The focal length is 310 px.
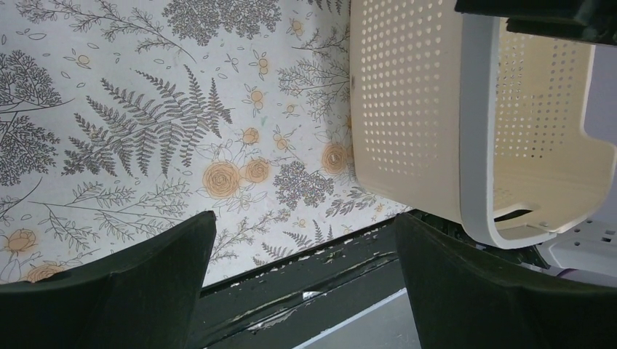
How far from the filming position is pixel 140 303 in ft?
0.27

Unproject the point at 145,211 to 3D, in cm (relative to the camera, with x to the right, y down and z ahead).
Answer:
(-16.1, 3.3, 30.5)

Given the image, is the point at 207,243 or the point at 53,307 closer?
the point at 53,307

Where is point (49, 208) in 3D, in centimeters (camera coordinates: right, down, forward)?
(-22.5, 2.6, 26.7)

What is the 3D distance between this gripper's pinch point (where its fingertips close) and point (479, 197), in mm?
173

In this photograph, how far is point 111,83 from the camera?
0.28m

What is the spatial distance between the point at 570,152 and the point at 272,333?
454mm

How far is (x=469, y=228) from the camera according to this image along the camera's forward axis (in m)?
0.27

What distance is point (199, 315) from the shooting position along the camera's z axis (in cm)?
34.6

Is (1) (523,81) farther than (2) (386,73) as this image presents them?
Yes

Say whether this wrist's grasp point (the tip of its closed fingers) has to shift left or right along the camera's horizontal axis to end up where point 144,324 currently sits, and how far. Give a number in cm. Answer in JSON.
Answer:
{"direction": "left", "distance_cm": 4.4}

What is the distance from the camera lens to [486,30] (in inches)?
8.80

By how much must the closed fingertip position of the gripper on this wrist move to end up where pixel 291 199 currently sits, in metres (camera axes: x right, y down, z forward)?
(-0.021, 0.008, 0.234)

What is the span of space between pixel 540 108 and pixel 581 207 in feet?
0.50

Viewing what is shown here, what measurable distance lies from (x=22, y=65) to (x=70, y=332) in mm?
286

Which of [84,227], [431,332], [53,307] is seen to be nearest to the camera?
[53,307]

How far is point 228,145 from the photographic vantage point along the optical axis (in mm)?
335

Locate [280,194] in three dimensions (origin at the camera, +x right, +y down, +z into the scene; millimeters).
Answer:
(-35, 20, 375)

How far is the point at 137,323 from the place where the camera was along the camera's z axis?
8.2 cm

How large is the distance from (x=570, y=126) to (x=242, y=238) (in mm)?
443

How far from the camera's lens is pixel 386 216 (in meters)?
0.47

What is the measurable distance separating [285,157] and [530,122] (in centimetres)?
36.3

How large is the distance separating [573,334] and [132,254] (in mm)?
104

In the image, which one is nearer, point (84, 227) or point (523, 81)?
point (84, 227)

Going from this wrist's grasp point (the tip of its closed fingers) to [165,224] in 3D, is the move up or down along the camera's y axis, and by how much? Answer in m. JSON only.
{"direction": "down", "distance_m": 0.028}

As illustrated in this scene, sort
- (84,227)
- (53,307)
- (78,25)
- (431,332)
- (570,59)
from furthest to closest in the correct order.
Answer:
(570,59) > (84,227) > (78,25) > (431,332) > (53,307)

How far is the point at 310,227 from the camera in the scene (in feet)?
1.32
